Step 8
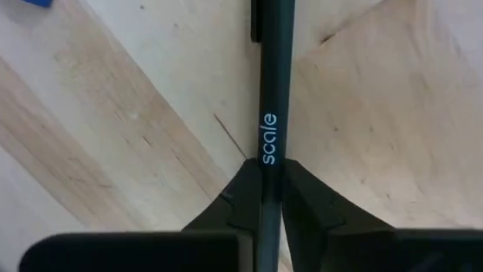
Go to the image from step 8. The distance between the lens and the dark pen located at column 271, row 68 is 3.2in.
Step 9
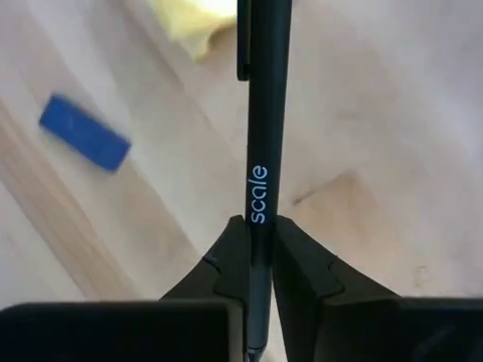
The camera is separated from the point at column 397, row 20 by 5.8in.
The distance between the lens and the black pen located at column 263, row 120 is 3.3in.
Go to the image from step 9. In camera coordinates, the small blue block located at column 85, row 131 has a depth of 6.9in.
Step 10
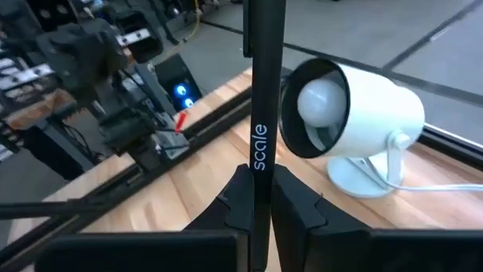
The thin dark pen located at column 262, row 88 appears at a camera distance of 3.4in.
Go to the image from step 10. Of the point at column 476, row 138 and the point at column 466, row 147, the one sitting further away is the point at column 476, row 138.
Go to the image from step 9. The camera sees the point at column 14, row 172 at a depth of 7.4in.
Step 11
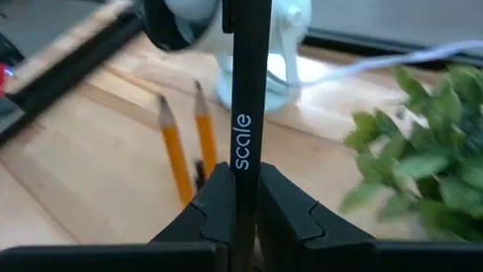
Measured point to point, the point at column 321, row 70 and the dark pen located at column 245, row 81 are 12.9in apart.
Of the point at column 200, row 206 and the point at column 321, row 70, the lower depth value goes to the point at column 200, row 206.
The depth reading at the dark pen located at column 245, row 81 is 3.4in.
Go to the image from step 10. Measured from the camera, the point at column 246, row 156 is 19.6in away.
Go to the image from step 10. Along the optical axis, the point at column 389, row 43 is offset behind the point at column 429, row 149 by 67.9in.
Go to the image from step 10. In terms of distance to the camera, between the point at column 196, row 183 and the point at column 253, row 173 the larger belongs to the point at column 196, row 183.
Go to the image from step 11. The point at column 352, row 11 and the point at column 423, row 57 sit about 73.1in from each other.
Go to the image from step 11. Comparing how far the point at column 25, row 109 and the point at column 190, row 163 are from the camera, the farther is the point at column 25, row 109.
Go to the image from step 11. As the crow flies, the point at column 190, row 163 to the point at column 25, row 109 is 11.1in.
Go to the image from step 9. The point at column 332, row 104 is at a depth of 6.1in.
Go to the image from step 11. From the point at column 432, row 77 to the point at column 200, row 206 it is 14.2in.
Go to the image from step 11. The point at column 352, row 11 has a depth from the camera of 77.8in.
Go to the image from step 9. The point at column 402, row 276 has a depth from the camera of 6.2in.
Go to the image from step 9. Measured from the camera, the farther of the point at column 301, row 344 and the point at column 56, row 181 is the point at column 56, row 181.
